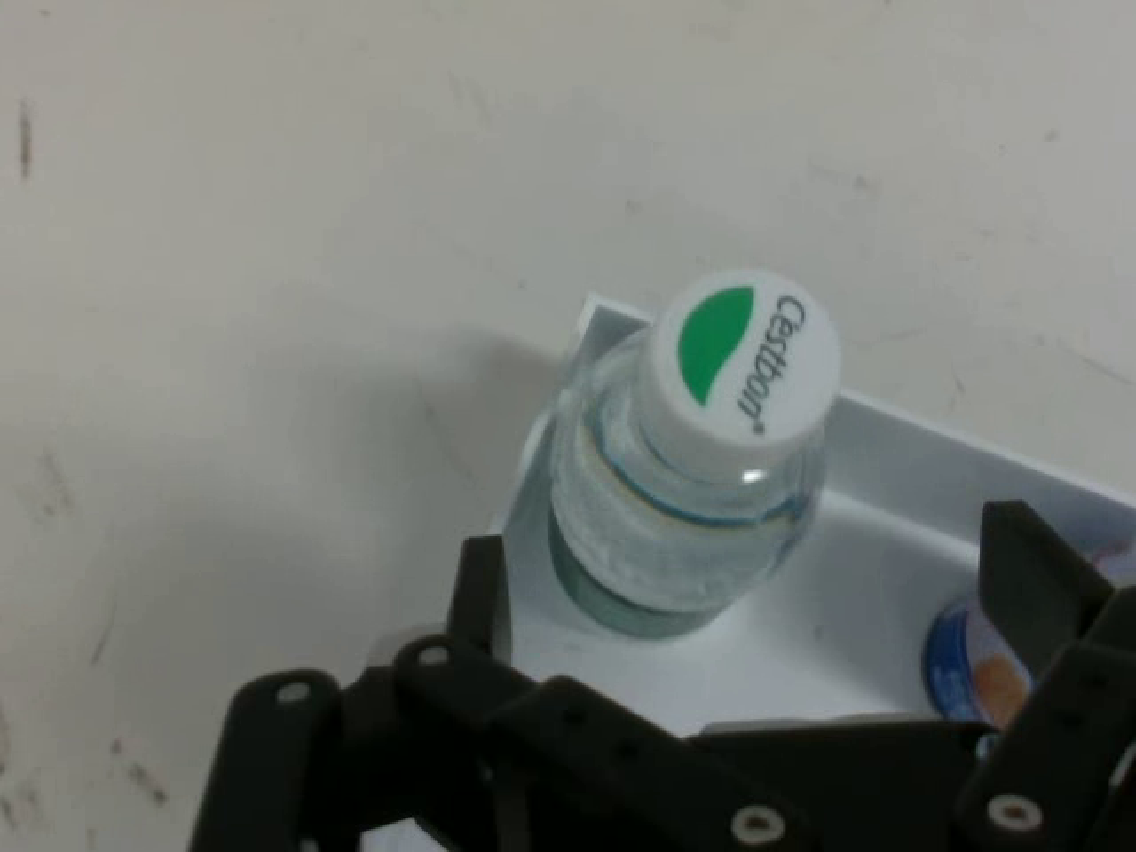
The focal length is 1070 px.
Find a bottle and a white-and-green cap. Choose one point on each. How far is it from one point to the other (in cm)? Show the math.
Bottle: pixel (687, 442), depth ~ 17.2 cm
White-and-green cap: pixel (739, 368), depth ~ 16.8 cm
Gap in the image plane ~ 1.4 cm
Depth gap = 17.2 - 16.8 = 0.4 cm
Straight-line distance = sqrt(gap in the image plane**2 + depth gap**2) = sqrt(1.4**2 + 0.4**2) = 1.5 cm
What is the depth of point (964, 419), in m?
0.372
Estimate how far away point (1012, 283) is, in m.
0.389
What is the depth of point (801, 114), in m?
0.407
